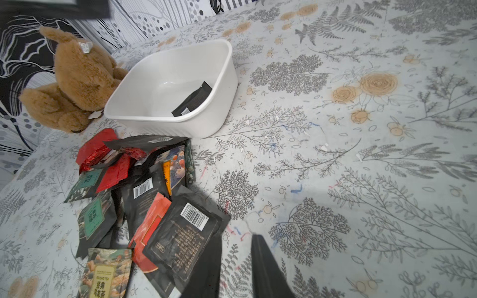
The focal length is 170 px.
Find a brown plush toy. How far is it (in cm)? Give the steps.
Location: (48, 107)
Edge pixels: (42, 123), (65, 96)
Apparent span = sqrt((65 - 42)^2 + (123 - 96)^2) = 35 px
Physical span: about 8.4 cm
Depth = focal length * physical span / apparent span = 170 * 8.4 / 35 = 40.8 cm
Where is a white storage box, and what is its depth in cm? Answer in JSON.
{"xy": [171, 72], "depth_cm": 37.3}
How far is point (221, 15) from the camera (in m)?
0.488
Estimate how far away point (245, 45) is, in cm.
36.8
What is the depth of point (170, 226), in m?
0.208
